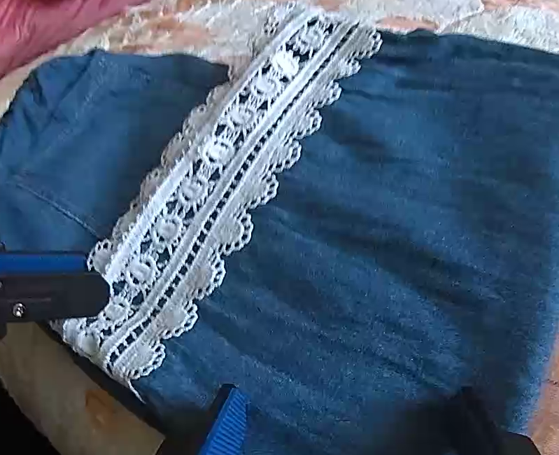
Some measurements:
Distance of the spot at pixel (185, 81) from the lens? 0.243m
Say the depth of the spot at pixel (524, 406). 0.100m
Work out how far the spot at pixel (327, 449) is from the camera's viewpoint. 0.109m
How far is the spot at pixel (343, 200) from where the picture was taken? 0.157m
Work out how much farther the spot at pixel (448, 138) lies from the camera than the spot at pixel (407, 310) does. 0.037m
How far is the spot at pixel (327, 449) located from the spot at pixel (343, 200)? 0.088m
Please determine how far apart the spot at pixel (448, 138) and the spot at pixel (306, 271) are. 0.083m
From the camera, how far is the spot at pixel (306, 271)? 0.146m
